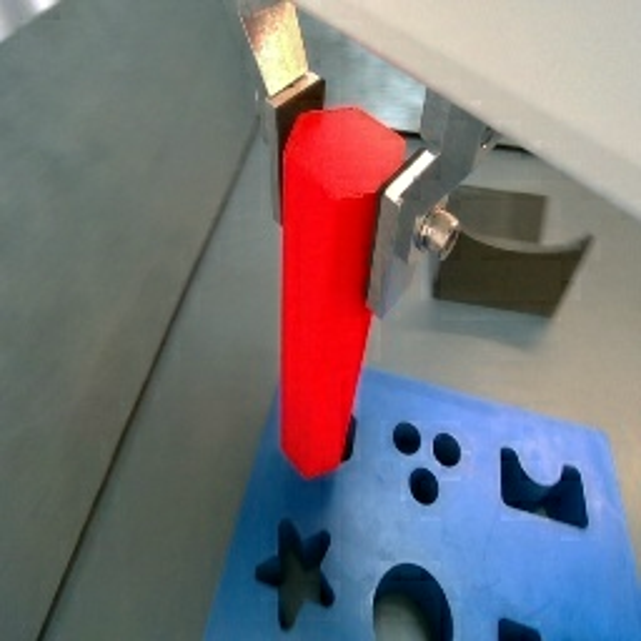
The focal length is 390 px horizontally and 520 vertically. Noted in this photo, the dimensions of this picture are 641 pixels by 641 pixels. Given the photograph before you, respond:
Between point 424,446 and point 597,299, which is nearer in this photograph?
point 424,446

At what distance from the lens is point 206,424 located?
32.6 cm

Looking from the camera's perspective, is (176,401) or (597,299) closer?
(176,401)

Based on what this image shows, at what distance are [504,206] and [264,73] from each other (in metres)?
0.379

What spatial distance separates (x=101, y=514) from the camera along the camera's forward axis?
0.947ft

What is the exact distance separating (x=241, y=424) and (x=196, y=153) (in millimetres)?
256

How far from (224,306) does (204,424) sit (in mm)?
101

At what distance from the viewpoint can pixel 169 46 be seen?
1.403 feet

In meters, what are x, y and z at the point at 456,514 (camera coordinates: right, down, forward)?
(0.088, 0.088, 0.238)

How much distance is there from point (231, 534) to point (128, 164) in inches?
10.41

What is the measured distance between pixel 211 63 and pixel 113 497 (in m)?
0.403

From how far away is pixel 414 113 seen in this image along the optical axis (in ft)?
1.861

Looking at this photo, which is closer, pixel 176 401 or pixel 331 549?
pixel 331 549

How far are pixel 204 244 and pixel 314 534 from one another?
292 mm

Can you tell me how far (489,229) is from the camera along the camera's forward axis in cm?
43.0

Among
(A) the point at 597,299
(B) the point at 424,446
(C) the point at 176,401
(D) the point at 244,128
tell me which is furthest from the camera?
(D) the point at 244,128

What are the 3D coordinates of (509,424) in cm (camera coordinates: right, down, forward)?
(13.6, 5.2, 26.9)

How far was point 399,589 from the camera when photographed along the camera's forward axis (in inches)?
9.80

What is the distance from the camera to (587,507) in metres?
0.240

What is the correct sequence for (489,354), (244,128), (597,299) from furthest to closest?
(244,128), (597,299), (489,354)

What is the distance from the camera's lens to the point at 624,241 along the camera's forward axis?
438mm

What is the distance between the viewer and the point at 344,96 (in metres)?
0.608

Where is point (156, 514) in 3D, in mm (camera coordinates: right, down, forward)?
(-116, 106, 288)
